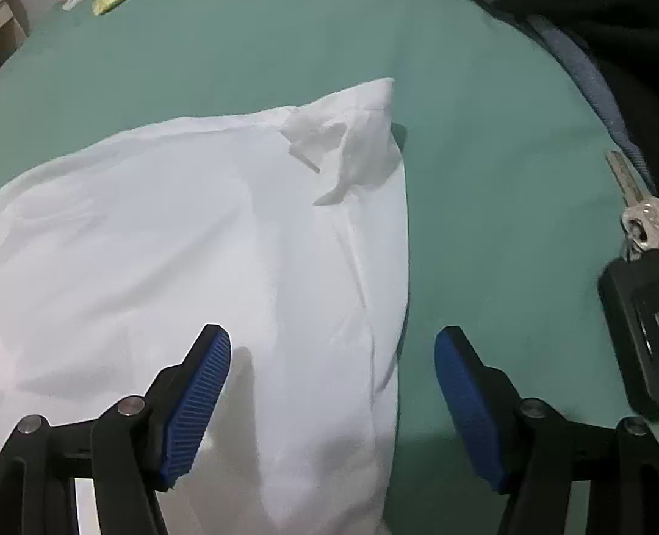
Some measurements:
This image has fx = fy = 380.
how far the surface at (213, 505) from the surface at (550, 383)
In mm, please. Looks like 138 mm.
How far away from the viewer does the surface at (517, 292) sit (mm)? The surface at (517, 292) sits about 141 mm away.
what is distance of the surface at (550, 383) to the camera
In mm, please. Estimated at 121 mm.
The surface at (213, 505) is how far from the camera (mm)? The camera is 122 mm from the surface at (213, 505).
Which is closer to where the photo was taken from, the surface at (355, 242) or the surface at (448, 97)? That would be the surface at (355, 242).
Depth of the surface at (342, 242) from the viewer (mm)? It's about 159 mm away.
